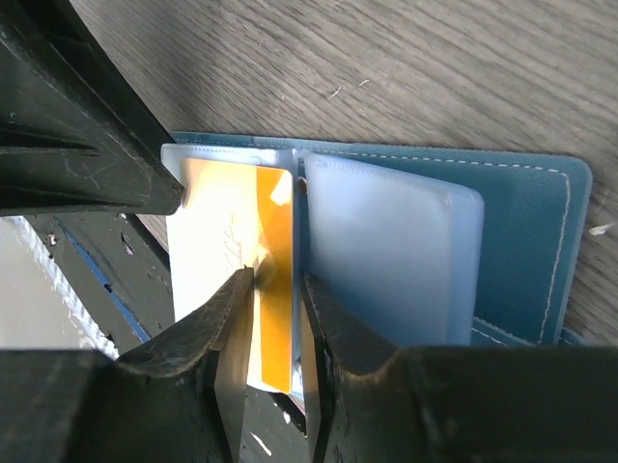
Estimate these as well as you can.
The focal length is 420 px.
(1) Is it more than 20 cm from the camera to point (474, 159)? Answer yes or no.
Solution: No
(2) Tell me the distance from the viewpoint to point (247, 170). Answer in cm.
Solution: 14.0 cm
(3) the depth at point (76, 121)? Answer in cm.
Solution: 12.8 cm
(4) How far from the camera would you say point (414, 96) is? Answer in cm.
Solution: 11.5 cm
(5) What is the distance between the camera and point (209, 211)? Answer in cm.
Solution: 15.7 cm
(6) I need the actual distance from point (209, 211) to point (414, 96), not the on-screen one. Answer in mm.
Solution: 84 mm
